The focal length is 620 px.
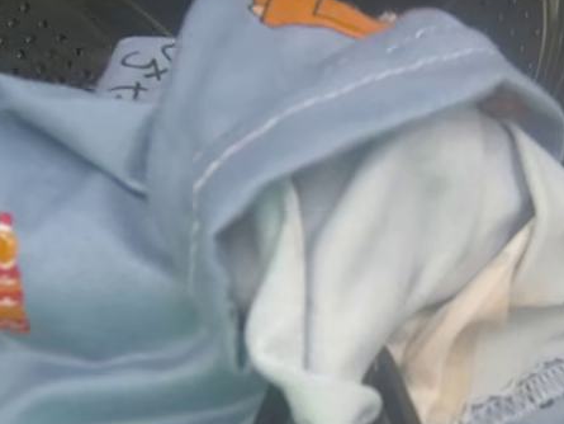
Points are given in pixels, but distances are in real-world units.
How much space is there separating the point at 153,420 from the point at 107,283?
0.071 ft

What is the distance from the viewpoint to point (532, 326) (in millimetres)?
106

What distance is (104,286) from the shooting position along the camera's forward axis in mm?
93

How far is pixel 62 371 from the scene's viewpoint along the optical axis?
0.322ft

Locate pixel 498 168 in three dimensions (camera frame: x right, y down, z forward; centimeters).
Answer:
(3.4, -0.7, 9.6)

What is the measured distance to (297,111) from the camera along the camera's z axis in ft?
0.275

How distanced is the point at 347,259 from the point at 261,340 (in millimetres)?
16

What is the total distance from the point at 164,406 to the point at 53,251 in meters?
0.028

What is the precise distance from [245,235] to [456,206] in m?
0.032

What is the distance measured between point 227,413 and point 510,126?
6.2cm

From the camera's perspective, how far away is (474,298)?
0.094 metres

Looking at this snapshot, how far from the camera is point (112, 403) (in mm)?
95

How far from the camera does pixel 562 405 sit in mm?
111

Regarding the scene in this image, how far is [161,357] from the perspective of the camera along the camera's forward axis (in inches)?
3.74

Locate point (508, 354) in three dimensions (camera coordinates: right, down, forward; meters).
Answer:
(0.040, 0.025, 0.105)

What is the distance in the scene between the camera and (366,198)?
0.084 m

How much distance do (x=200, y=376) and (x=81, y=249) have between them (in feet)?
0.082

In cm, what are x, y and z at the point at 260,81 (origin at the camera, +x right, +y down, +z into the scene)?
(-0.3, -1.8, 9.1)
